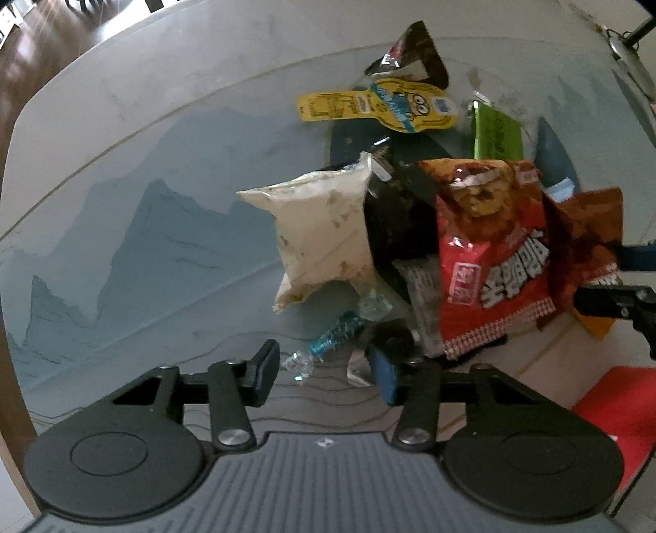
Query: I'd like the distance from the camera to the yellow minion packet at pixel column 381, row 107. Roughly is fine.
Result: around 19 centimetres
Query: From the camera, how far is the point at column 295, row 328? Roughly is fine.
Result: around 18 centimetres
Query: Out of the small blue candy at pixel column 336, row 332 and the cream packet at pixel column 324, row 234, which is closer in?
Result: the cream packet
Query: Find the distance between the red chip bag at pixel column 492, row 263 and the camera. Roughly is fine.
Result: around 14 centimetres
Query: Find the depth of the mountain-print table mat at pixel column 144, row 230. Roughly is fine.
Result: around 18 centimetres
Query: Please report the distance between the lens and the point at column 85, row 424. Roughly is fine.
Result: around 5 centimetres
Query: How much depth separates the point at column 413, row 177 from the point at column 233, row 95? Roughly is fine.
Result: around 4 centimetres
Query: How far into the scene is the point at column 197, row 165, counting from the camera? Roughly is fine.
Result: around 19 centimetres
